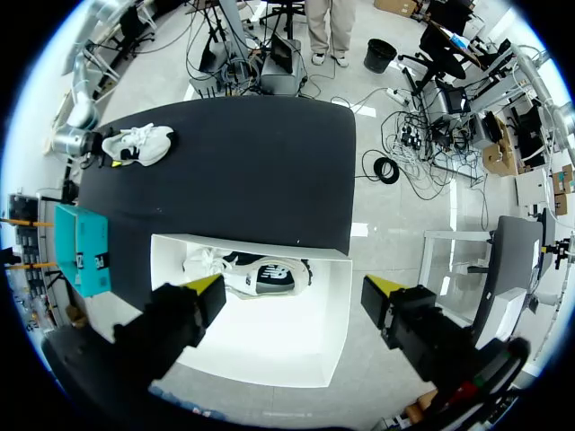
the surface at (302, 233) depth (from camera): 431 millimetres
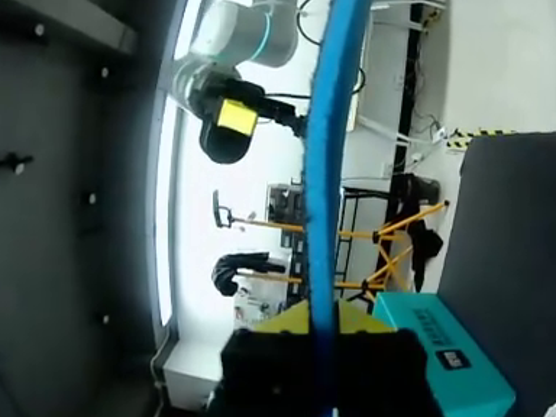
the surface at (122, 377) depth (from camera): 2875 millimetres
